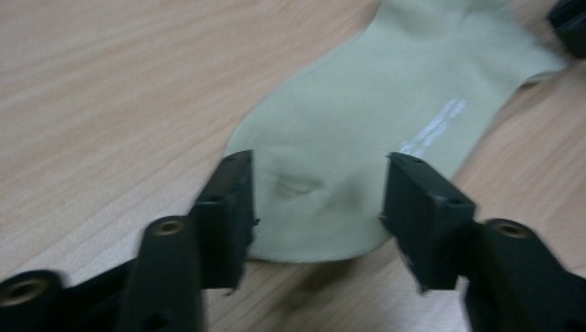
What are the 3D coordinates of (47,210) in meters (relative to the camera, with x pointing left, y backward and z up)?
(0.098, -0.118, -0.018)

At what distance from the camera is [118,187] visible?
12.3cm

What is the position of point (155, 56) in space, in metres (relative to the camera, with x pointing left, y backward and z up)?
(0.073, -0.159, 0.059)

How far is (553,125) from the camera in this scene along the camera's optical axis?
0.473 feet

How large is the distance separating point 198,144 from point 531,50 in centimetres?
18.4

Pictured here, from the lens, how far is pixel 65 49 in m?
0.160

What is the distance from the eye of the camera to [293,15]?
17.6 centimetres

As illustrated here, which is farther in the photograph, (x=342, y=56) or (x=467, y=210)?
(x=342, y=56)

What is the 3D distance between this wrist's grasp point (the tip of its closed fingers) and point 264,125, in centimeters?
3.3

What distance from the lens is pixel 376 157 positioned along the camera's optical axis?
0.113 metres

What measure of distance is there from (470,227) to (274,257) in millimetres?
62

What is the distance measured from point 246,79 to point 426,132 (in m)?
0.089

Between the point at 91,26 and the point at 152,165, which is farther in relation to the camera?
the point at 91,26

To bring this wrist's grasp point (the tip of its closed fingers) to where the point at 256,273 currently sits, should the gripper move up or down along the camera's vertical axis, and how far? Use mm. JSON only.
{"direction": "down", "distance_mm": 31}

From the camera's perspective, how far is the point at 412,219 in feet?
0.261

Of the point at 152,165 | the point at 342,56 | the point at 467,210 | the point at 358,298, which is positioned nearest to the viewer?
the point at 467,210

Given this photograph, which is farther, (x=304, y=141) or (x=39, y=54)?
(x=39, y=54)

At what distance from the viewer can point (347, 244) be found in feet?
0.326

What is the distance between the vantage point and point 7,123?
0.137 m

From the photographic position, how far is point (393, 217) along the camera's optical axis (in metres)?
0.091

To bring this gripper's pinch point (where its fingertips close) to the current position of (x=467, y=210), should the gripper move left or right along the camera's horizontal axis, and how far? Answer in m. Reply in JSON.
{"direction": "right", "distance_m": 0.030}

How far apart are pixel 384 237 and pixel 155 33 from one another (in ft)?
0.525

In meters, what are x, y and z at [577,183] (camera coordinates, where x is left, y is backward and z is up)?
(-0.123, -0.130, -0.007)

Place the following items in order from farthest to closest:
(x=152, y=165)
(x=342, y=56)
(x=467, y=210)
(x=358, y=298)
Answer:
(x=342, y=56), (x=152, y=165), (x=358, y=298), (x=467, y=210)

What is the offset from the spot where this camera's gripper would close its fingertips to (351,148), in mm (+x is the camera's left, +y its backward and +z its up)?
(-13, 0, 14)

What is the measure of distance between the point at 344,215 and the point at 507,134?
0.099 m

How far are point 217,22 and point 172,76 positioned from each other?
4.6 cm
